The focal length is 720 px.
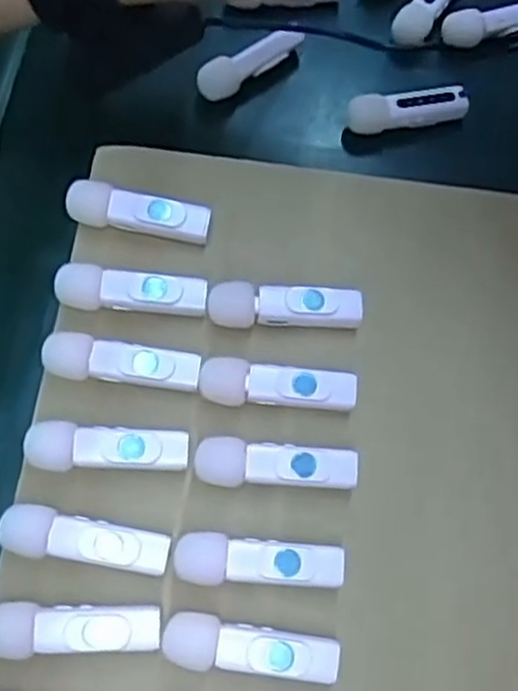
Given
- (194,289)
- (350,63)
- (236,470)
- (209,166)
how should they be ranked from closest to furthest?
(236,470) < (194,289) < (209,166) < (350,63)

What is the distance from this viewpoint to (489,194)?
1.155 ft

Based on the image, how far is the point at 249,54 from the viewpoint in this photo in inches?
15.35

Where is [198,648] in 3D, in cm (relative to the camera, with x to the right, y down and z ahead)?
(-2.2, 11.1, 25.9)

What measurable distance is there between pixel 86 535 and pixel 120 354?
0.07 m

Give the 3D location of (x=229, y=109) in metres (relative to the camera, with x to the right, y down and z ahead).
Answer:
(-0.016, -0.128, 0.400)

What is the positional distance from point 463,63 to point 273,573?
0.944 ft

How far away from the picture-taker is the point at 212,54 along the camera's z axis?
38.7cm

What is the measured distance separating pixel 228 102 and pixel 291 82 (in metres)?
0.04

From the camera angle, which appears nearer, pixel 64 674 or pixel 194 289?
pixel 64 674

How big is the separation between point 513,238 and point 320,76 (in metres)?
0.14

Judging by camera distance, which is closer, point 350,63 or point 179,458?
point 179,458

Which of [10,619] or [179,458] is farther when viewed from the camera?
[179,458]

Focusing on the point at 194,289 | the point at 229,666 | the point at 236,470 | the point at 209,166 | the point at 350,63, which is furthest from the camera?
the point at 350,63

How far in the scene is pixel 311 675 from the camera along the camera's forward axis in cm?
25.7

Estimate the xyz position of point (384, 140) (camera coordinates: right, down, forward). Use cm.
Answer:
(6.7, -10.9, 39.3)

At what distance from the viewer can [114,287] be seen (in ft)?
1.02

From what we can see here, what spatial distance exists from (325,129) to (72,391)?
0.678ft

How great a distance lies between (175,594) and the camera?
0.27 meters

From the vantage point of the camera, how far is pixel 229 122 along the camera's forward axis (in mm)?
404

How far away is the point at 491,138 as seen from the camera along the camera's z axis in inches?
15.74

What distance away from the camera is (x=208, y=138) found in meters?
0.41

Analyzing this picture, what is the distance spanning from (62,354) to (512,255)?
21.5cm
